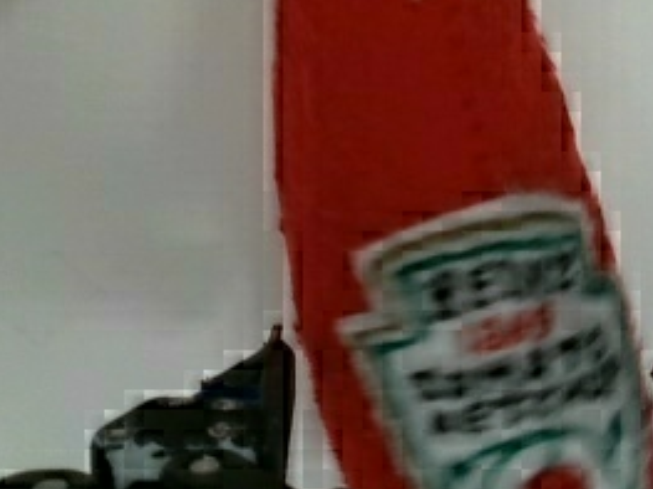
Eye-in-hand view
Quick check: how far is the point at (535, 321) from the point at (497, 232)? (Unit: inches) About 0.7 inches.
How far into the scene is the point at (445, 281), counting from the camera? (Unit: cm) Depth: 14.8 centimetres.
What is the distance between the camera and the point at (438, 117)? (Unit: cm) Looks like 15.3 centimetres.
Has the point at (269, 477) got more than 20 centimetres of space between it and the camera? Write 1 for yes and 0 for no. 0
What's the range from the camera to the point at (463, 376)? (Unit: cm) It's roughly 14.7 centimetres from the lens.
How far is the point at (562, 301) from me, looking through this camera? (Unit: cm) The camera is 14.8 centimetres from the point at (562, 301).
